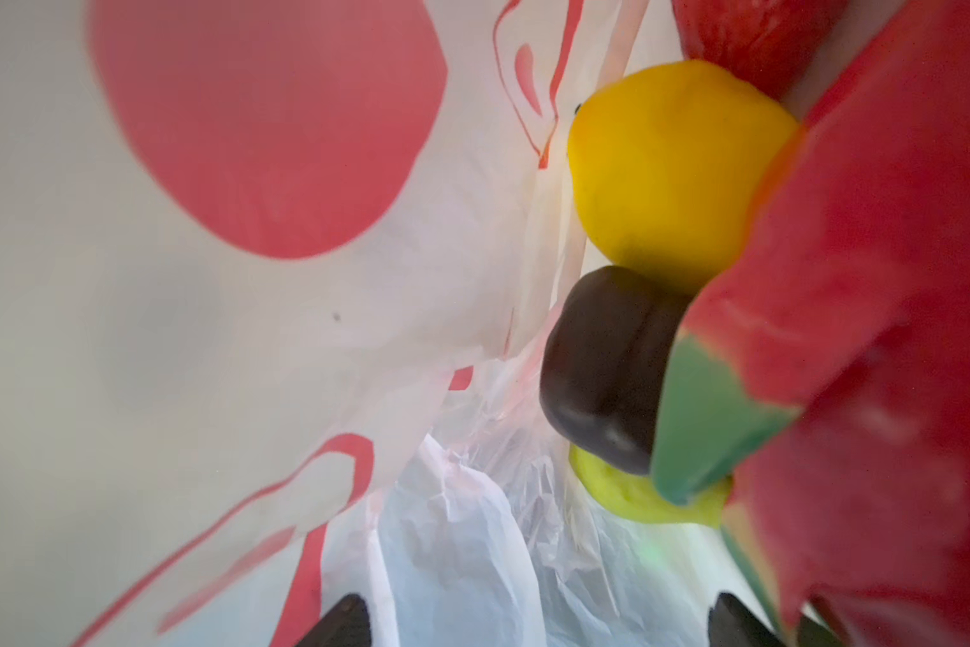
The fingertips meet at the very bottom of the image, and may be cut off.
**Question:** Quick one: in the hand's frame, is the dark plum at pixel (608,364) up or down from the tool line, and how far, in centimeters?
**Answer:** Shift 3.4cm up.

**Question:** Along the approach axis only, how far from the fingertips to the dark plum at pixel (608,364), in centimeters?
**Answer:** The dark plum at pixel (608,364): 5.0cm.

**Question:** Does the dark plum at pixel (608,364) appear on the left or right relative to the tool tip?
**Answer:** The answer is right.

